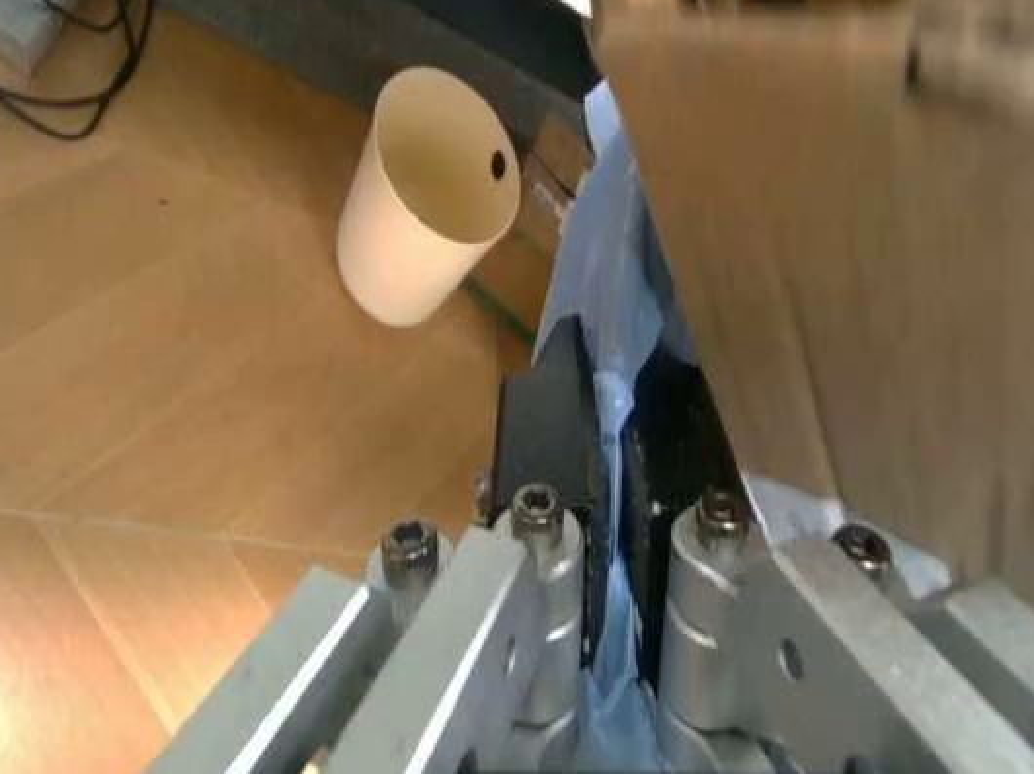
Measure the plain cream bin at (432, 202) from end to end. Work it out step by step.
Real span ≈ 22.5 cm
Edges: (353, 178), (509, 227)
Span in the image = √((509 - 353)² + (227 - 178)²) = 164 px
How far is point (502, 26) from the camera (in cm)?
23.9
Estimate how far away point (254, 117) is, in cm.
100.1
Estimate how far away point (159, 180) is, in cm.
88.9
